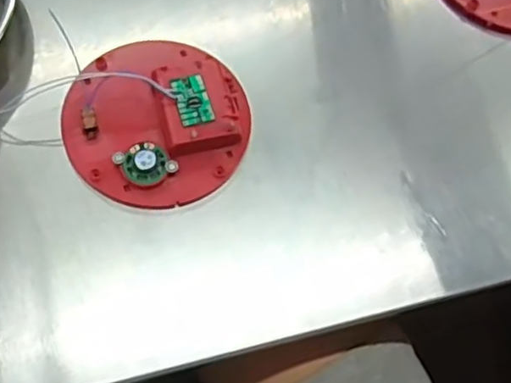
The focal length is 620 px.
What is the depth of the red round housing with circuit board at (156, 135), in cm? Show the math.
Opposite edges: (60, 125), (252, 125)
Actual size ~ 12.6 cm
Apparent size = 252 - 60 = 192 px
Depth = focal length * actual size / apparent size = 620 * 12.6 / 192 = 40.7 cm
